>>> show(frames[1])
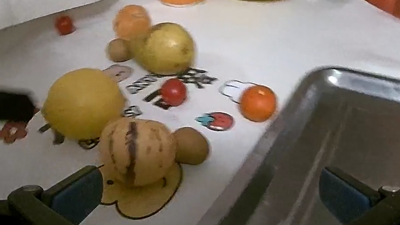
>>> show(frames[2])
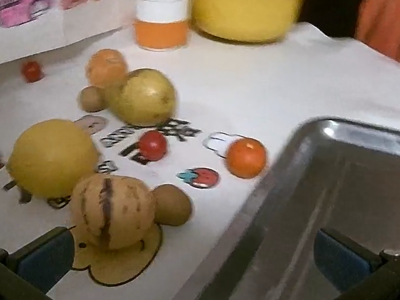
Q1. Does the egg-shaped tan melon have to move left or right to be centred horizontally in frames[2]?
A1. right

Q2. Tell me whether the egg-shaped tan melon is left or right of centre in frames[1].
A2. left

